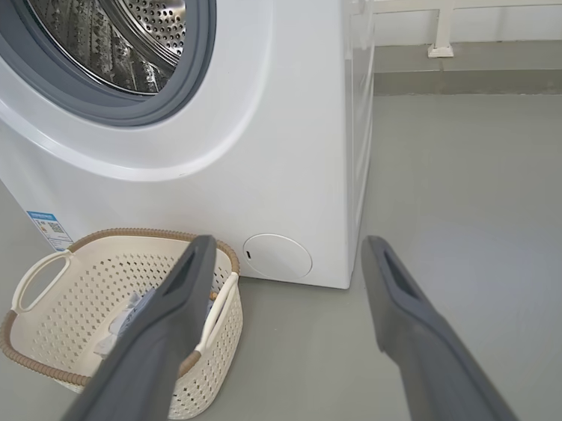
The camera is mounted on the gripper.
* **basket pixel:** (97, 293)
